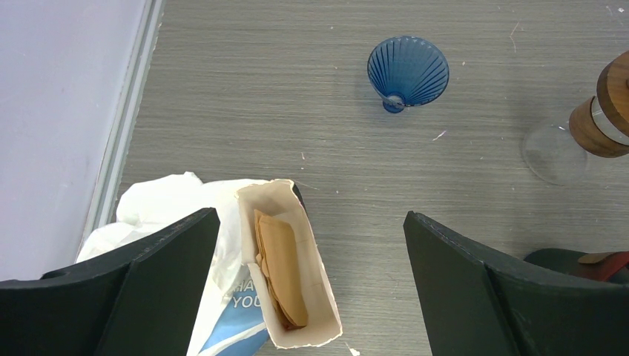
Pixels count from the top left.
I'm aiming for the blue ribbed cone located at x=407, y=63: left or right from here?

right

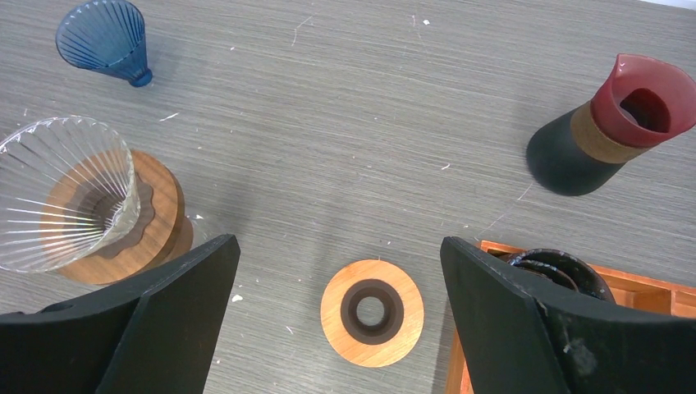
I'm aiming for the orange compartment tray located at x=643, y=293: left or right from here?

right

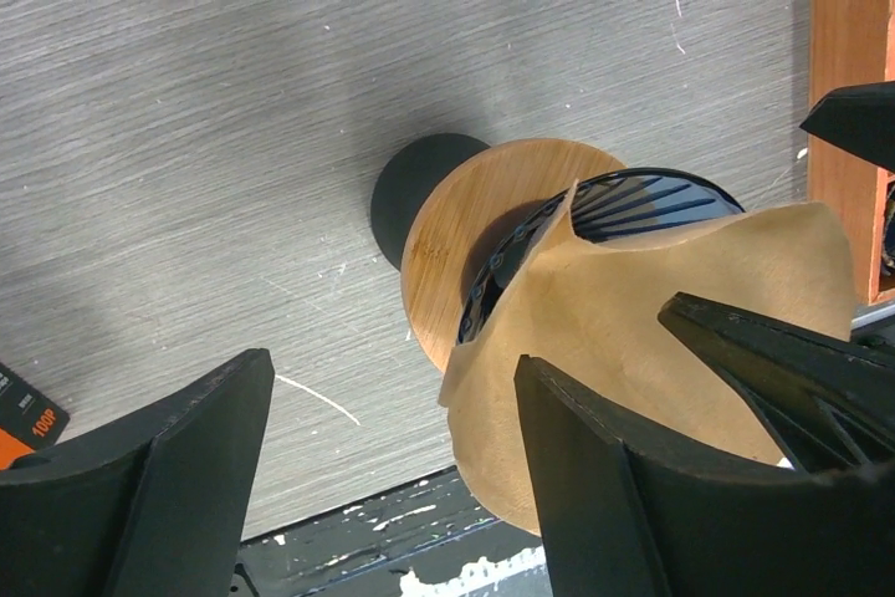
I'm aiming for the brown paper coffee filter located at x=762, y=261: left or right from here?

right

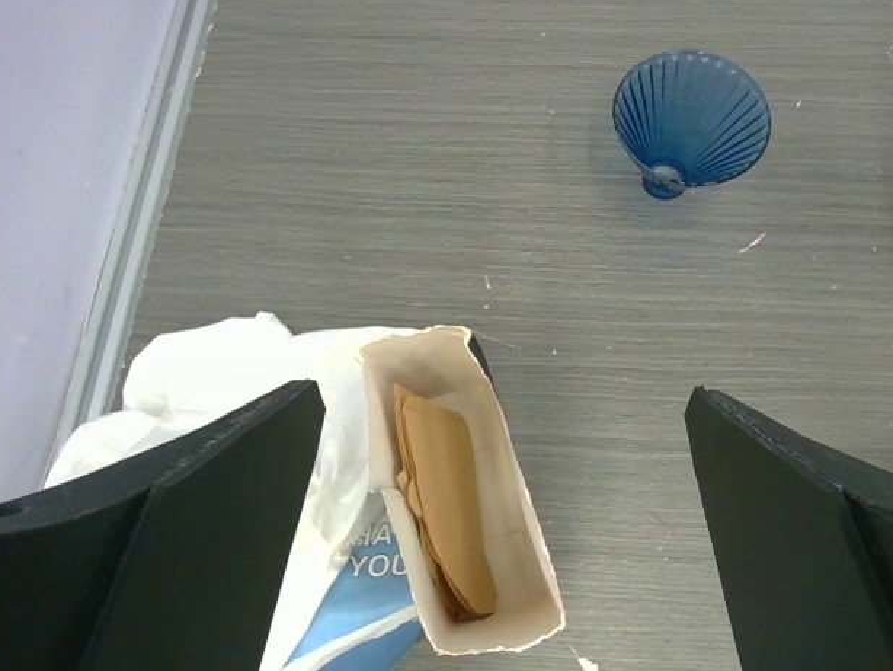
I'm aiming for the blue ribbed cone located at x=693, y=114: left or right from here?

right

